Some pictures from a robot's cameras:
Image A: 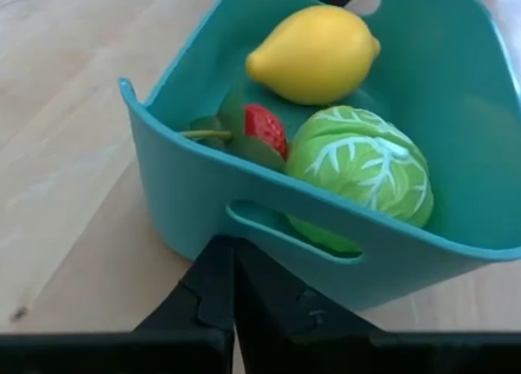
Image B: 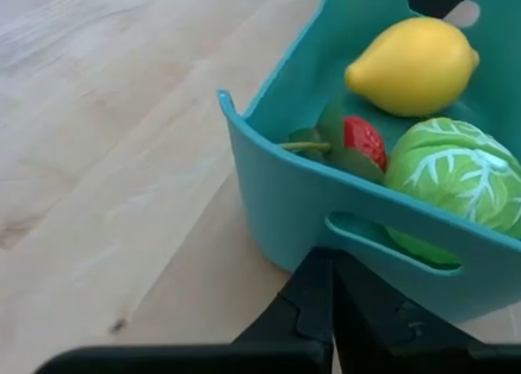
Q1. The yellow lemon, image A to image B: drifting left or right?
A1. right

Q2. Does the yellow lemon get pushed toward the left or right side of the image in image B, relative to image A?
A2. right

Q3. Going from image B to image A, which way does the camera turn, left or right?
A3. right

